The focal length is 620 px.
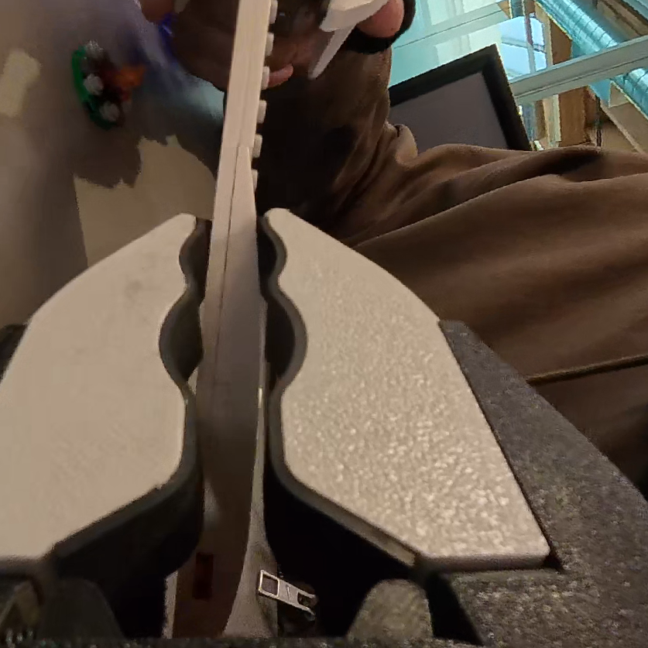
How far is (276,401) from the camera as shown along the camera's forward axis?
84 mm

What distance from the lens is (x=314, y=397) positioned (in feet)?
0.275

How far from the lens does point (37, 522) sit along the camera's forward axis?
6.5 centimetres

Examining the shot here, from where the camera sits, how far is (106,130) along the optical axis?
0.226 metres

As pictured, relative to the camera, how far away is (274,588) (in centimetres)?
27.7

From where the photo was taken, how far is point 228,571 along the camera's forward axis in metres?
0.117

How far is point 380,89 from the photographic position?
0.381m

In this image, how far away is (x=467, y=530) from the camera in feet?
0.233

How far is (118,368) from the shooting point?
0.084m
